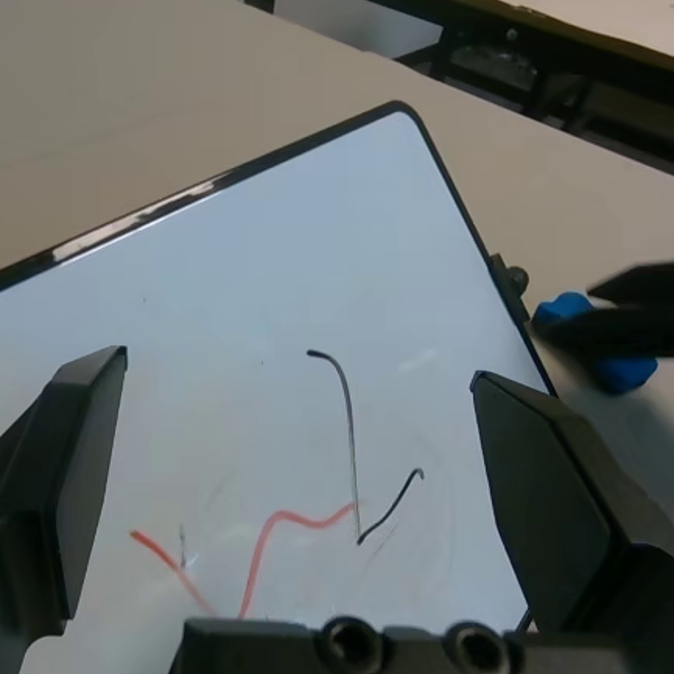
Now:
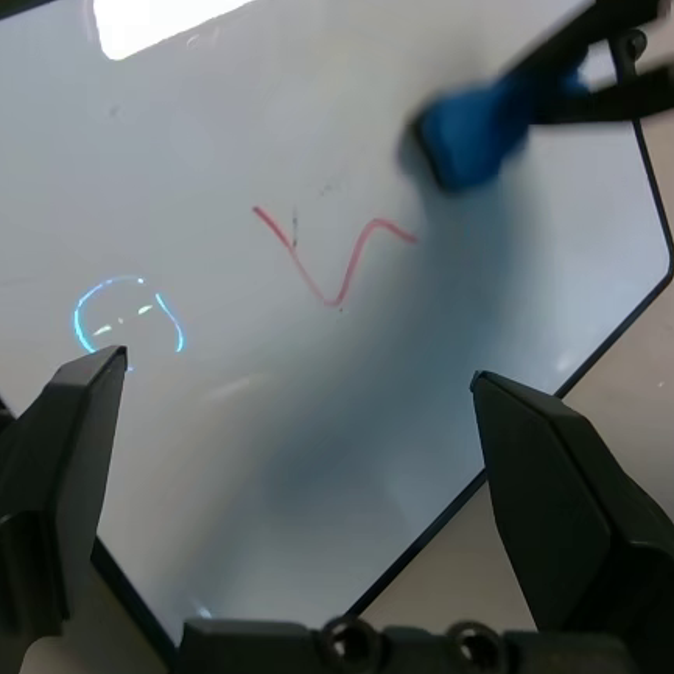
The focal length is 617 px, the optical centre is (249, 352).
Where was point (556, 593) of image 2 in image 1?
on the gripper
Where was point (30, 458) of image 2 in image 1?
on the gripper
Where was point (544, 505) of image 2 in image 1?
on the gripper
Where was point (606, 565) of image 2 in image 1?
on the gripper
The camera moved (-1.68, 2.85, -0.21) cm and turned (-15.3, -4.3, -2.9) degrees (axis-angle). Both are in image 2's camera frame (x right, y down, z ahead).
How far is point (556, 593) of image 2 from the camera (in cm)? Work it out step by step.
Match in image 1: it moves with the camera, so can't triangulate
Depth ≈ 8.9 cm
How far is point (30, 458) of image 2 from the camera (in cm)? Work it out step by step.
Match in image 1: it moves with the camera, so can't triangulate
Depth ≈ 8.5 cm
